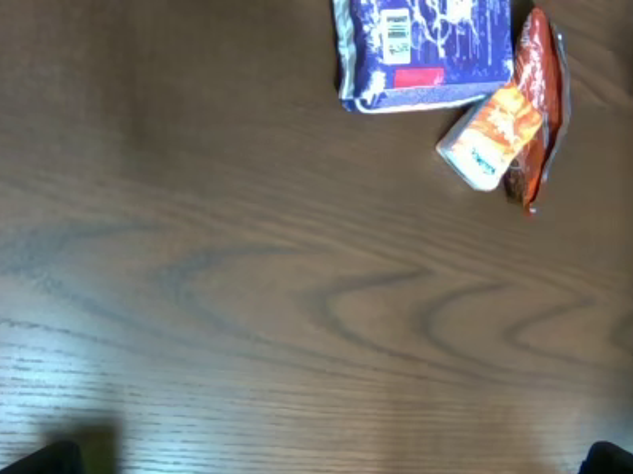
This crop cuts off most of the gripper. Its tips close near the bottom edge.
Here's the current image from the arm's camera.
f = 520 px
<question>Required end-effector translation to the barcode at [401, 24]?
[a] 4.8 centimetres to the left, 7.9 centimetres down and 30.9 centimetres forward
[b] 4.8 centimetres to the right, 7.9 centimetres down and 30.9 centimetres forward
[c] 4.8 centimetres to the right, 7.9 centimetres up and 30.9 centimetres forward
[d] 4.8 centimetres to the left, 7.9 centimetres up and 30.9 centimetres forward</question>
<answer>[c] 4.8 centimetres to the right, 7.9 centimetres up and 30.9 centimetres forward</answer>
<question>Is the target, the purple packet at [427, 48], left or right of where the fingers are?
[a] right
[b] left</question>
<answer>[a] right</answer>
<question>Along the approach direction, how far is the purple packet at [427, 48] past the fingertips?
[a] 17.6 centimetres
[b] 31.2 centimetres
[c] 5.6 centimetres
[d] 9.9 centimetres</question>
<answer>[b] 31.2 centimetres</answer>
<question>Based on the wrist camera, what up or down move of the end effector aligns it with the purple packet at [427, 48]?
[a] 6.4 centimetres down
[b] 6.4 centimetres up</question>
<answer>[b] 6.4 centimetres up</answer>
